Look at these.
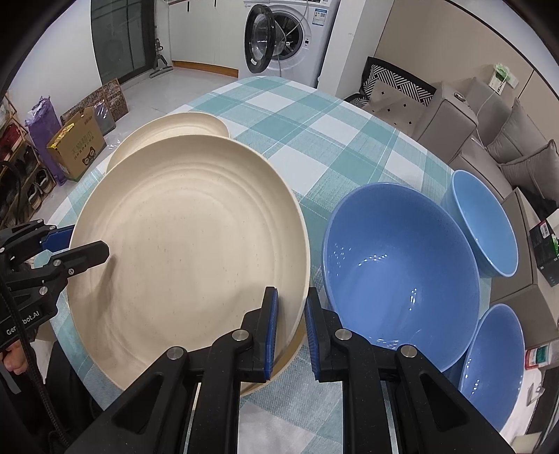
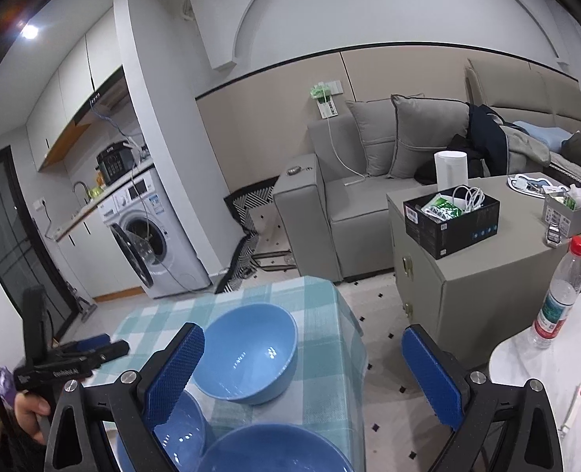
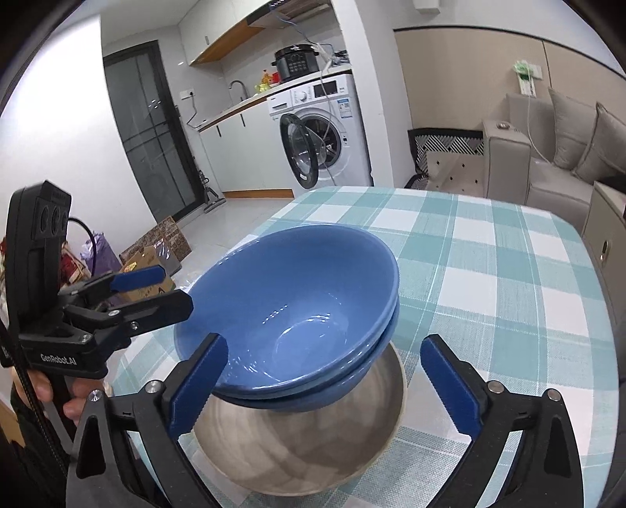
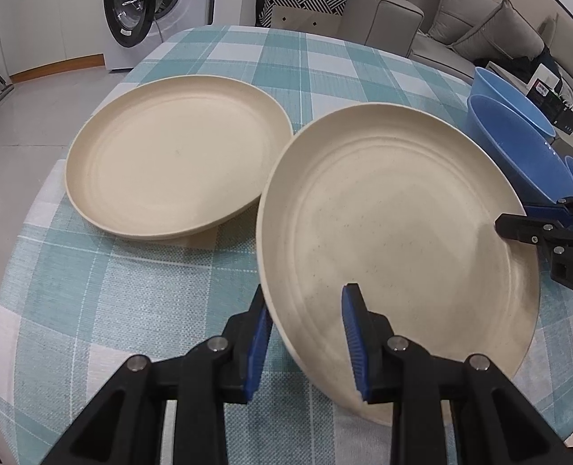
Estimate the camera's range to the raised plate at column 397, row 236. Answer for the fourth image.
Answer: I'd say 0.159 metres.
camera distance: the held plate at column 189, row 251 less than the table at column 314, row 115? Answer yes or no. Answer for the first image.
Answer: Yes
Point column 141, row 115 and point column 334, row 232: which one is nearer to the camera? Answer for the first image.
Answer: The nearer one is point column 334, row 232.
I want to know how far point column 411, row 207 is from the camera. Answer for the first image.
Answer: The depth is 0.190 metres.
